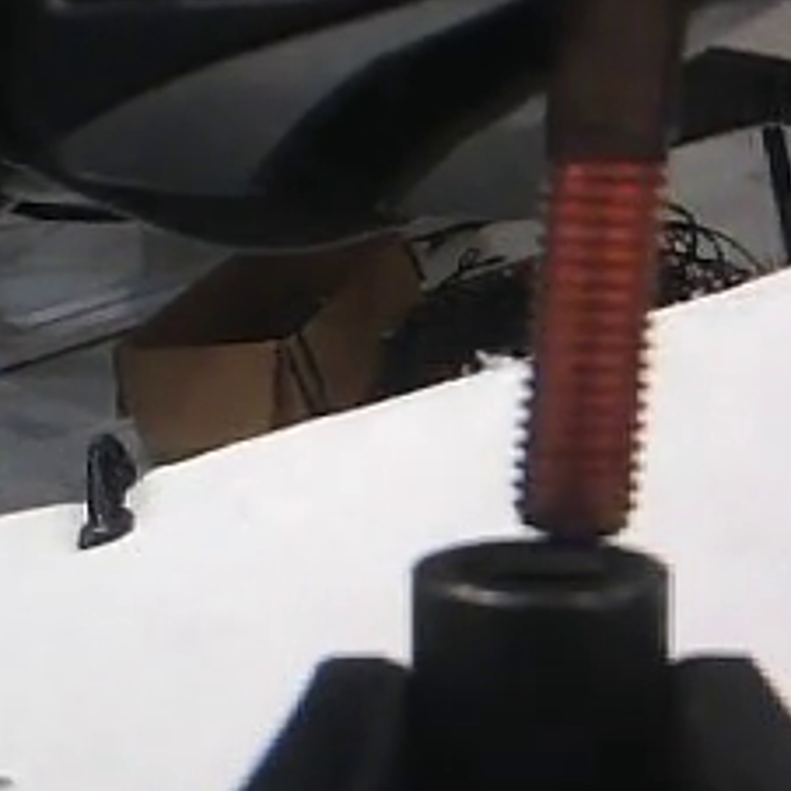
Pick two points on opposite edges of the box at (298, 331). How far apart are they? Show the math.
Real size ≈ 40.0 cm
Opposite edges: (121, 387), (419, 294)
Size in the image = √((419 − 121)² + (387 − 294)²) = 312 px
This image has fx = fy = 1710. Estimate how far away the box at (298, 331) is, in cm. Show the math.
Distance = focal length × real size / size in the image = 1710 × 40.0 / 312 = 219.2 cm
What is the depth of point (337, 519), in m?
0.650
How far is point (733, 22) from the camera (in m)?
0.123
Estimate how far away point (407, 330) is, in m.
2.149
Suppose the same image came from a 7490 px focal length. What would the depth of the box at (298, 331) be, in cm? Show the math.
Distance = focal length × real size / size in the image = 7490 × 40.0 / 312 = 960.3 cm
